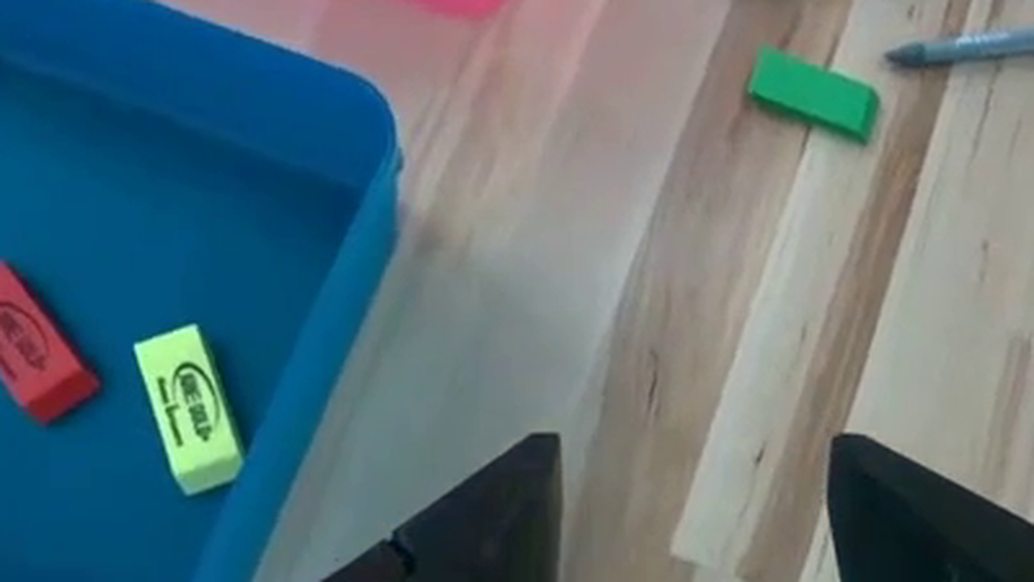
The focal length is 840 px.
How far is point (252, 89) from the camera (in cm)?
24.7
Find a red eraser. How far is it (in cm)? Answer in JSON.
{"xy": [21, 337], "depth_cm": 25.3}
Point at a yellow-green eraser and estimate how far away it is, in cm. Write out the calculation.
Pixel: (184, 407)
Edges: (166, 332), (215, 487)
Span in the image = sqrt((215 - 166)^2 + (487 - 332)^2) = 163 px
Actual span ≈ 5.1 cm
Distance from the camera = focal length * actual span / span in the image = 840 * 5.1 / 163 = 26.3 cm
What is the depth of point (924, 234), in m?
0.30
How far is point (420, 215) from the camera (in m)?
0.29
